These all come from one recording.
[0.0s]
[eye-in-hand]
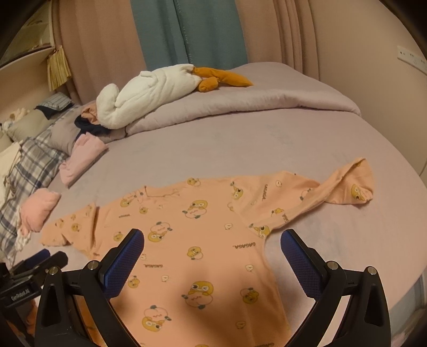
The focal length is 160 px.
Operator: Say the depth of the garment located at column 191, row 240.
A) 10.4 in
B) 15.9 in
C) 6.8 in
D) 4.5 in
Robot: A
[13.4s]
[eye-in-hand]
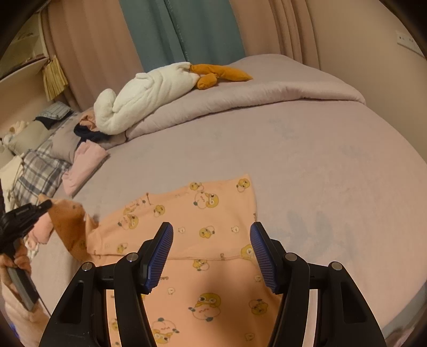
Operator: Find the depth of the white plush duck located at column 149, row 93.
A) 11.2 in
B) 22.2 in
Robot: B
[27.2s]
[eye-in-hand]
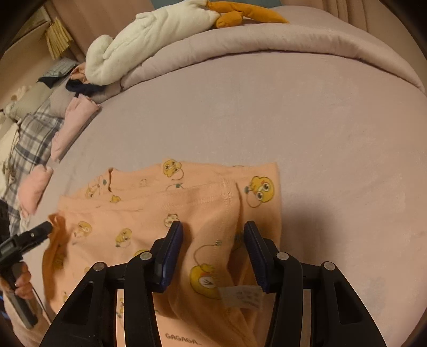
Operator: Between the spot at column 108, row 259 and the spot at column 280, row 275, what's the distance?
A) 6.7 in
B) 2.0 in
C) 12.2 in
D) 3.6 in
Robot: A
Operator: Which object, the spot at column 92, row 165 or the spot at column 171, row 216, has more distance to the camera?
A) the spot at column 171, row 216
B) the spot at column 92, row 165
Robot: B
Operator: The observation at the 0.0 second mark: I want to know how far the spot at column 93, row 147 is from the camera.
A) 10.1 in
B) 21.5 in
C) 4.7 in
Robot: B
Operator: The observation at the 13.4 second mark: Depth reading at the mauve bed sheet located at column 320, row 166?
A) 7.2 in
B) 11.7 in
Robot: B
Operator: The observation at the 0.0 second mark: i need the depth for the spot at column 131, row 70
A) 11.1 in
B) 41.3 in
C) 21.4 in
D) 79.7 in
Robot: B
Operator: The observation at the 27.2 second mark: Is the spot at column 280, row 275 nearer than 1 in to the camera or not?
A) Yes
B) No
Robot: B
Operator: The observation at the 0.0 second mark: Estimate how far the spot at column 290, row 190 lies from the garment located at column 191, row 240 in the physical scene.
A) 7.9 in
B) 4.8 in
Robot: A
